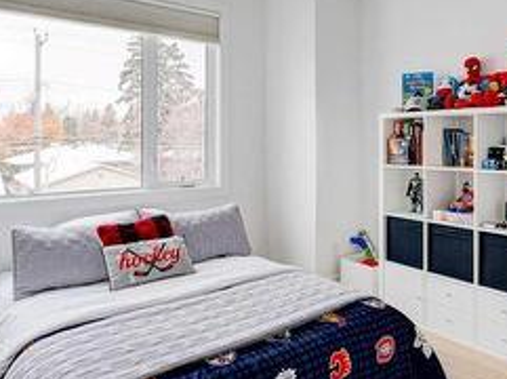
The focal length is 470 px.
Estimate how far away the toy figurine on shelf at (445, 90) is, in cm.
300.4
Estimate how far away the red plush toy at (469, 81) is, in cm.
292.0
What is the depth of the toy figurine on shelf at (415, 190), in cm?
320.9
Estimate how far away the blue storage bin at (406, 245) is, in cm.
311.1
